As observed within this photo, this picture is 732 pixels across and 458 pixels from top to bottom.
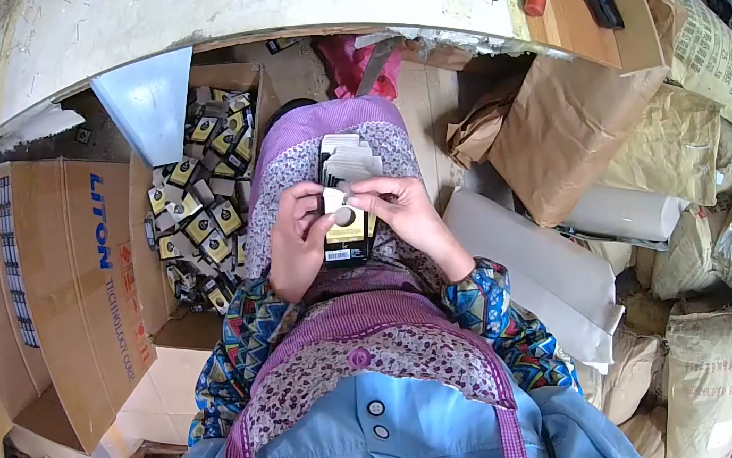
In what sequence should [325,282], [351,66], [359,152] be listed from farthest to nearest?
[351,66] > [359,152] > [325,282]

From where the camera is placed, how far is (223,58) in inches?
32.87

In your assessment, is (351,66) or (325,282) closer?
(325,282)

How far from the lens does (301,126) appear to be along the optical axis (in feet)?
1.541

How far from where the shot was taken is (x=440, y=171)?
3.442ft

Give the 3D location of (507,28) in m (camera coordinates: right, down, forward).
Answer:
(0.170, -0.244, 0.314)

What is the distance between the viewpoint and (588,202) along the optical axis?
2.740 ft

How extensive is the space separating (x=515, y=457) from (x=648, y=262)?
123.7 cm

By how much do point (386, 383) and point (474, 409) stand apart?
6.5cm

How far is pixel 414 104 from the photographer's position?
3.265 ft

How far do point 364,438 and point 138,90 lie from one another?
41.8cm

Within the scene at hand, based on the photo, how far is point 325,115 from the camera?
0.480 metres

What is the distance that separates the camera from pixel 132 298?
0.694m

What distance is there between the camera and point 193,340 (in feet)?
2.518

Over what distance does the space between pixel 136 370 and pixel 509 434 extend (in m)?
0.882

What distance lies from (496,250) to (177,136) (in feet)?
2.248

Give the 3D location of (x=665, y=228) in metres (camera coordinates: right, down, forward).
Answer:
(0.882, -0.019, 0.662)

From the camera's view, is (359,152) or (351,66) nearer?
(359,152)

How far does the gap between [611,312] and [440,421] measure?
0.626 m

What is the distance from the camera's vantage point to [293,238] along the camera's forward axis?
1.110ft

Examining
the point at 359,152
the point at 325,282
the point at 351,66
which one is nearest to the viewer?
the point at 325,282

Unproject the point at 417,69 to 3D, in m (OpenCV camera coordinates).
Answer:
(0.167, -0.515, 0.959)
